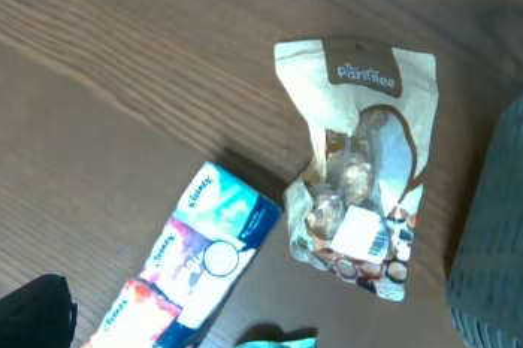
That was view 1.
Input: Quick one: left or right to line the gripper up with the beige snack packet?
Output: right
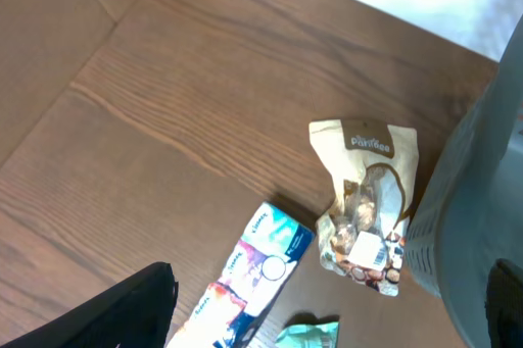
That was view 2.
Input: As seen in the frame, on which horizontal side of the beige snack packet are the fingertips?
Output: left
